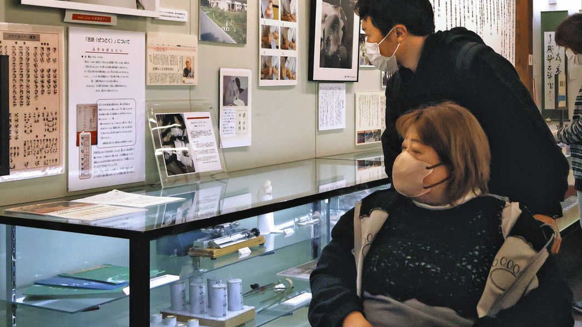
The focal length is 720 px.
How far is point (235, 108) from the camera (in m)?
3.168
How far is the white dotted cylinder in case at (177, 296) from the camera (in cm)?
201.2
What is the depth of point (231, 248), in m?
2.211
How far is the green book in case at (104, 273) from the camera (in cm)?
193.1
